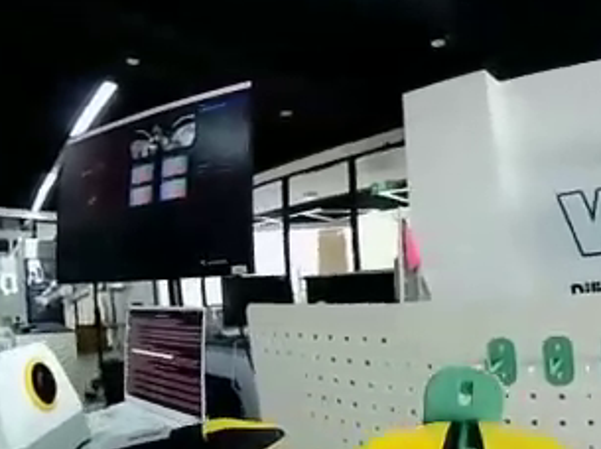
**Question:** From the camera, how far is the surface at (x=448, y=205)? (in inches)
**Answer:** 109.7 inches

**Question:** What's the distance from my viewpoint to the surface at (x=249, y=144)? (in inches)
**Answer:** 29.3 inches

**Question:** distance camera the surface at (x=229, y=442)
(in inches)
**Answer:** 8.4 inches

